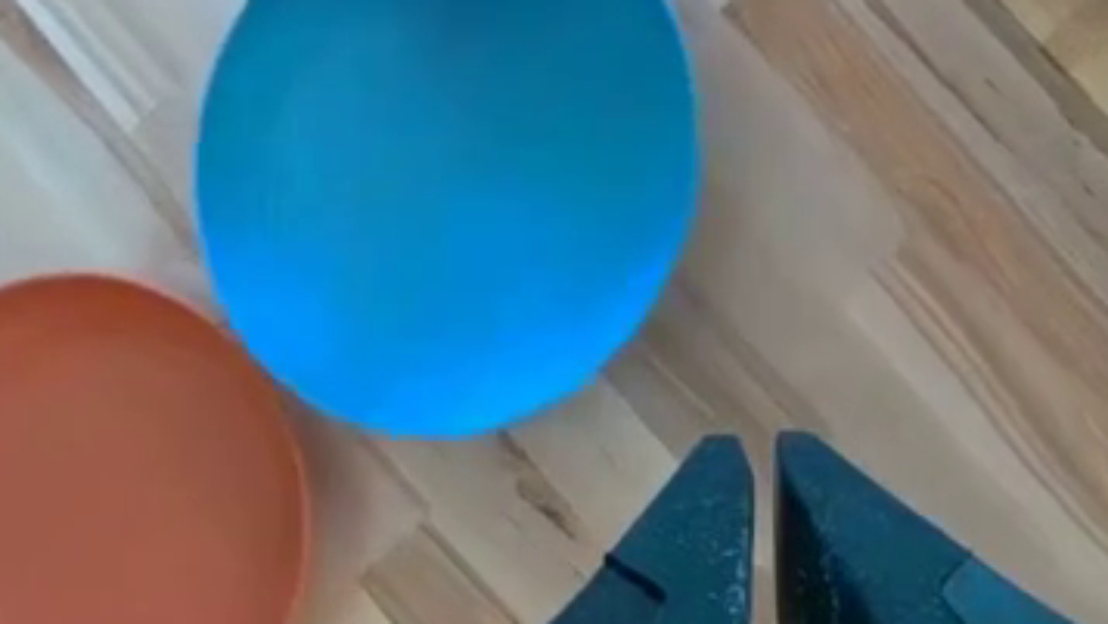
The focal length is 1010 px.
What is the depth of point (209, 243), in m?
0.369
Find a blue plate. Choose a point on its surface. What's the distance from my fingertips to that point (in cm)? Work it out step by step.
Where the fingertips would meet: at (762, 479), depth ~ 10.9 cm
Blue plate: at (454, 150), depth ~ 37.8 cm
Ahead = object depth - fingertip depth = 37.8 - 10.9 = 26.9 cm
Right of the fingertips ~ -8.9 cm
Down from the fingertips ~ -7.8 cm
Distance = sqrt(ahead**2 + right**2 + down**2) = sqrt(26.9**2 + (-8.9)**2 + (-7.8)**2) = 29.4 cm
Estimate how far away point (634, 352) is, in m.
0.404
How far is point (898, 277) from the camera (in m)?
0.395
